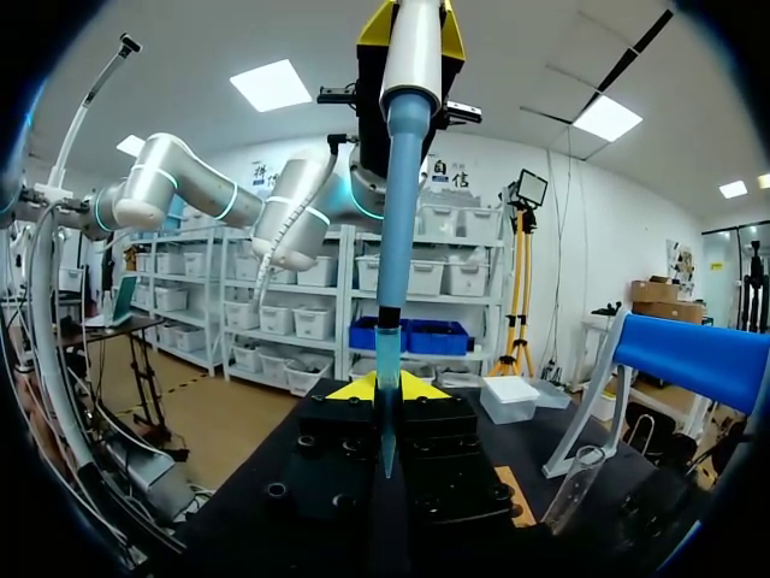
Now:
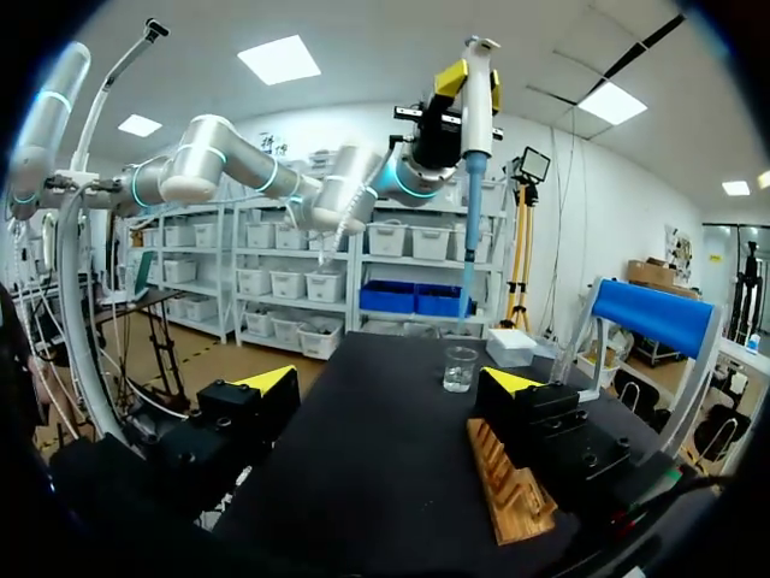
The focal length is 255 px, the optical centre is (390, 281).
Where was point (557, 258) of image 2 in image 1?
[558, 286]
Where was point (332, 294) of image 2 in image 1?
[321, 331]
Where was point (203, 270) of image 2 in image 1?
[194, 300]
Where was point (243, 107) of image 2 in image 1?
[238, 134]
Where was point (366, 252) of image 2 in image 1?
[356, 287]
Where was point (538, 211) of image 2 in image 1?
[536, 238]
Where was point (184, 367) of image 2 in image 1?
[168, 398]
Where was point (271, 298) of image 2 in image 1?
[259, 332]
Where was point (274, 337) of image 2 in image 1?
[262, 373]
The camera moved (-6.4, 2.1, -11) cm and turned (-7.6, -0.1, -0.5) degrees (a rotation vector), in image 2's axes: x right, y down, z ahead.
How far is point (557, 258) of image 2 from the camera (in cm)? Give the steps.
Same point in image 1: (558, 286)
Lens distortion: too large to triangulate
Estimated depth ≈ 229.2 cm
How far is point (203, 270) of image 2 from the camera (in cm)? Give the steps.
Same point in image 1: (194, 300)
Lens distortion: too large to triangulate
Estimated depth ≈ 257.7 cm
